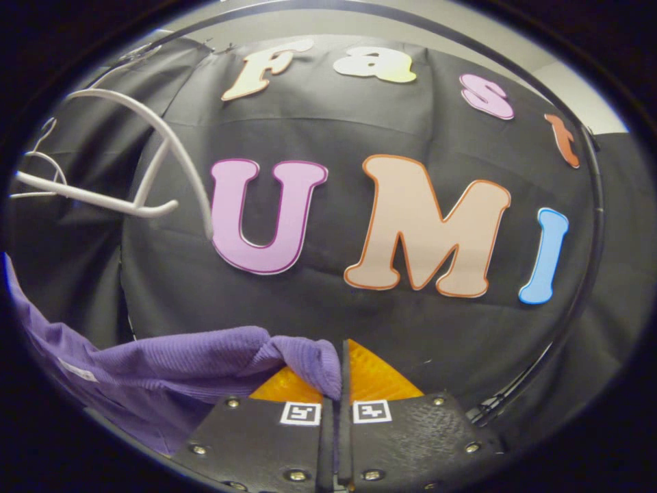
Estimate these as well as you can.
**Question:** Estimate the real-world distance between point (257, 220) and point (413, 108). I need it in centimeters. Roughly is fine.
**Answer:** Approx. 48 centimeters

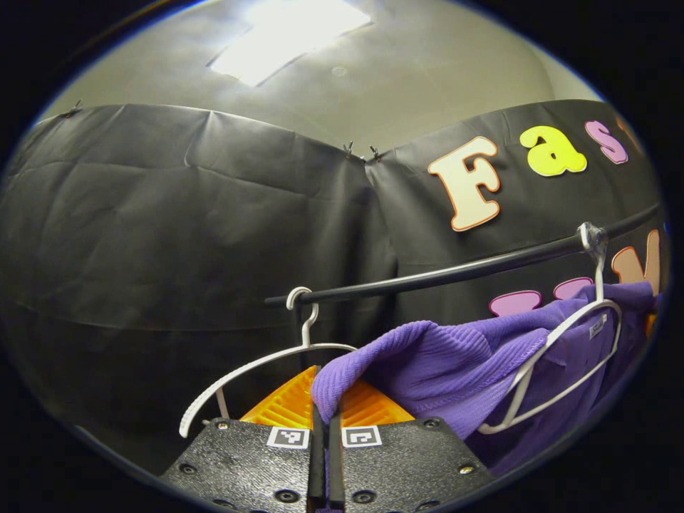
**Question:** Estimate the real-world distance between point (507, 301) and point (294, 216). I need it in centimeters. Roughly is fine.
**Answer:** Approx. 62 centimeters

